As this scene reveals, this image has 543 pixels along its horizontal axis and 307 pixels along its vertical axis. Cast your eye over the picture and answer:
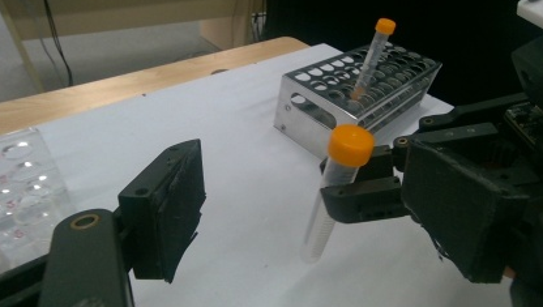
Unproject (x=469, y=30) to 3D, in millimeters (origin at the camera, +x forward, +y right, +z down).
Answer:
(824, 584, -362)

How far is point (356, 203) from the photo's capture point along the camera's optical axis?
0.450ft

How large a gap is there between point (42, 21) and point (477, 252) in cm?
155.0

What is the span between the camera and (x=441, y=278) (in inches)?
9.48

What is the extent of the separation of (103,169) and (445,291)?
0.33 meters

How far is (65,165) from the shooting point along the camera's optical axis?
279 millimetres

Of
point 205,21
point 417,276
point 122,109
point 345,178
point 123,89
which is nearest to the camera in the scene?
point 345,178

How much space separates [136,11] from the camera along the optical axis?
135.0cm

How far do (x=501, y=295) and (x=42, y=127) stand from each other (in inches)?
18.81

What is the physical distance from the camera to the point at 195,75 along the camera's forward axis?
48.2 centimetres

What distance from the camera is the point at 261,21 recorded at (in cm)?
179.2

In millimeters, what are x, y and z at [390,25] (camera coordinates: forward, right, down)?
(333, 142, -152)

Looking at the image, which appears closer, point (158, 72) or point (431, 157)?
point (431, 157)

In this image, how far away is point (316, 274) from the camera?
23.0 centimetres

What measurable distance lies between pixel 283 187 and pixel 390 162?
6.03 inches

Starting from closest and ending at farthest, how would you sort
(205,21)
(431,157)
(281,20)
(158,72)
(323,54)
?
1. (431,157)
2. (158,72)
3. (323,54)
4. (281,20)
5. (205,21)

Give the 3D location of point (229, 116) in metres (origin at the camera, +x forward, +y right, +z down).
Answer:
(0.371, -0.055, -0.048)

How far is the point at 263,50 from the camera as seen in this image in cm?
59.1

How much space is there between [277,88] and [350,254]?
27.8 centimetres

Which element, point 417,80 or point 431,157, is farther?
point 417,80

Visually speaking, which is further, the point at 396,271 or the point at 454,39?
the point at 454,39

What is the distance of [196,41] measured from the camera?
7.109 ft

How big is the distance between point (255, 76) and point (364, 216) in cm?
36.4
